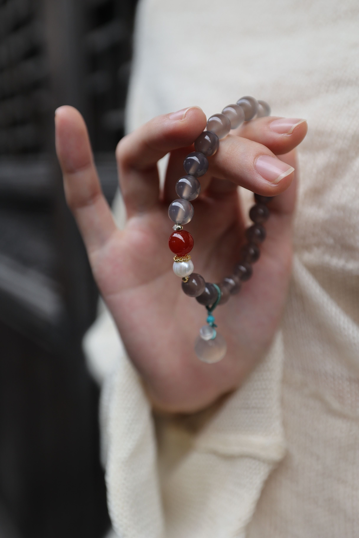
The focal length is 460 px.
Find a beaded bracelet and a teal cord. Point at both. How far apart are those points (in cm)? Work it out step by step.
Beaded bracelet: pixel (185, 212), depth ~ 15.1 cm
Teal cord: pixel (212, 308), depth ~ 17.9 cm
Difference in the image plane ~ 3.6 cm
Depth difference = 17.9 - 15.1 = 2.8 cm
Straight-line distance = sqrt(difference in the image plane**2 + depth difference**2) = sqrt(3.6**2 + 2.8**2) = 4.6 cm
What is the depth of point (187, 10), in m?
0.26
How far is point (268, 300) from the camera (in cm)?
19.7
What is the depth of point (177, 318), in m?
0.21
